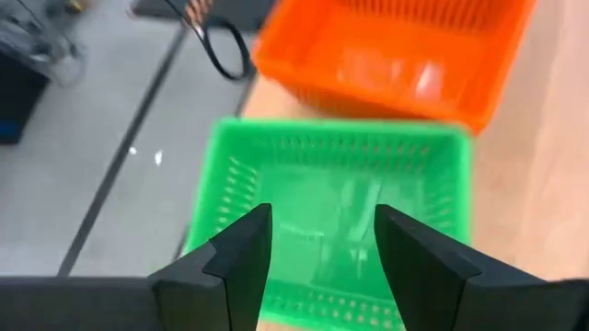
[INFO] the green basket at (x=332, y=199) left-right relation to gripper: right
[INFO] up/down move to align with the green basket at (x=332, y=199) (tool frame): down: 45mm
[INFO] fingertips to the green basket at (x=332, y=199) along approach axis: 112mm
